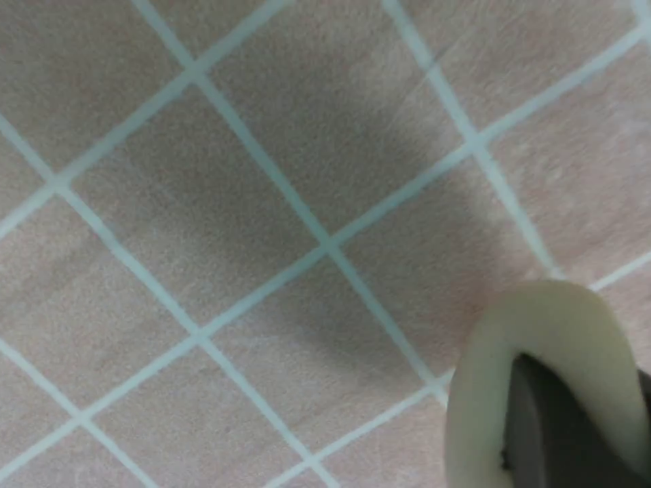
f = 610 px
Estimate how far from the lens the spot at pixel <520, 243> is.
Around 15.2 cm
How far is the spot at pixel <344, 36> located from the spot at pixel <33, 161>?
Around 7.7 cm
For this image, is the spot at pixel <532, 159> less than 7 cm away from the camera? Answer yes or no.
No
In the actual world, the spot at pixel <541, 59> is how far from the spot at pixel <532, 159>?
Around 2.2 cm
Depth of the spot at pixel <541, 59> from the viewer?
Around 13.6 cm
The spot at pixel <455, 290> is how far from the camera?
Around 15.6 cm
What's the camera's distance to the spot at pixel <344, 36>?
Around 13.4 cm
